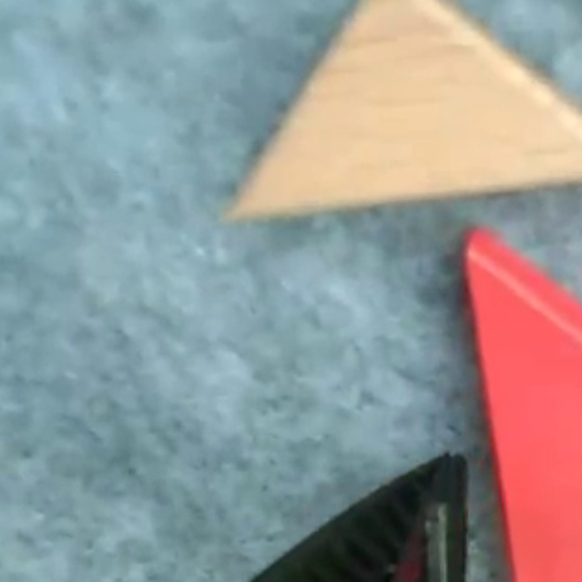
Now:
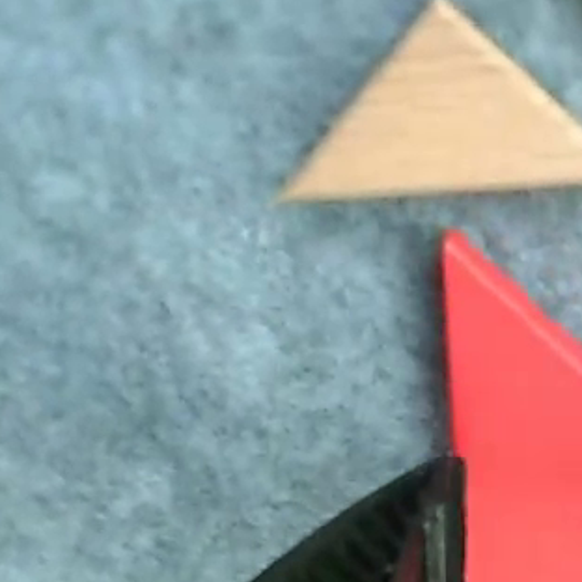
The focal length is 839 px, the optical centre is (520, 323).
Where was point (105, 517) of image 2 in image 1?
[92, 553]
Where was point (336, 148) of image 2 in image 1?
[282, 153]
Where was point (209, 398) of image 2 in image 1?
[183, 430]
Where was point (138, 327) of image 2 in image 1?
[97, 357]
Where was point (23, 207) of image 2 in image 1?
out of view
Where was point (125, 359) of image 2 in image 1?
[88, 392]
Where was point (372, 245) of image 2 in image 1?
[344, 256]
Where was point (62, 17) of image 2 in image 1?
out of view
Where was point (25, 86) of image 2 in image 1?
out of view
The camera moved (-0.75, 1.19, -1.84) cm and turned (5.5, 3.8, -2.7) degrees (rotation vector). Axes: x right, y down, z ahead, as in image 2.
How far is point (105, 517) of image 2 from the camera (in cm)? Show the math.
Match in image 1: (92, 553)
Lens distortion: small
Without the rotation = (92, 553) rotated by (-5.5, -3.8, 2.7) degrees = (-9, 629)
Shift in x = -9 - 105 = -114 px
Pixels from centre = -9 - 520 = -529 px
Depth = (focal length × move right - pixels from centre × move ahead) / shift = (839 × (-0.75) - (-529) × (-1.84)) / (-114) = (-629.25 - 973.36) / (-114) = -1602.61 / (-114) = 14.1 cm
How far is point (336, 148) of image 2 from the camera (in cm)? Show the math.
Match in image 1: (282, 153)
Lens distortion: small
Without the rotation = (282, 153) rotated by (-5.5, -3.8, 2.7) degrees = (231, 221)
Shift in x = 231 - 336 = -105 px
Pixels from centre = 231 - 520 = -289 px
Depth = (focal length × move right - pixels from centre × move ahead) / shift = (839 × (-0.75) - (-289) × (-1.84)) / (-105) = (-629.25 - 531.76) / (-105) = -1161.01 / (-105) = 11.1 cm
